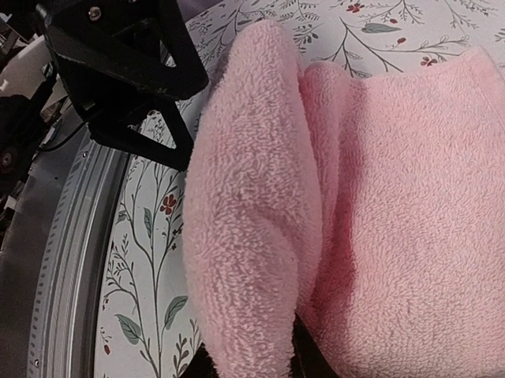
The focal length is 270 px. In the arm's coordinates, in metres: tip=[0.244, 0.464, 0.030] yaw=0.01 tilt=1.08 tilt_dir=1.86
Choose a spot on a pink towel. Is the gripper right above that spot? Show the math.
Pink towel: pixel (344, 205)
Going straight down, the gripper lands at: (257, 324)
Offset right in the image ≈ 0.037 m
Offset up in the image ≈ 0.049 m
Image right, in the arm's axes = (cos(yaw), sin(yaw)) = (cos(0.01), sin(0.01)) = (1.000, 0.010)
Image up, in the arm's axes = (-sin(yaw), cos(yaw)) = (-0.010, 1.000)
Move = offset right * image right + offset up * image up = 0.037 * (1.000, 0.010) + 0.049 * (-0.010, 1.000) = (0.037, 0.049) m
Target = tip + move = (0.244, 0.464) + (0.037, 0.049) = (0.281, 0.513) m
Length of the move = sqrt(0.037^2 + 0.049^2) = 0.061 m
Lined up (within 0.02 m)? 0.061 >= 0.02, so no
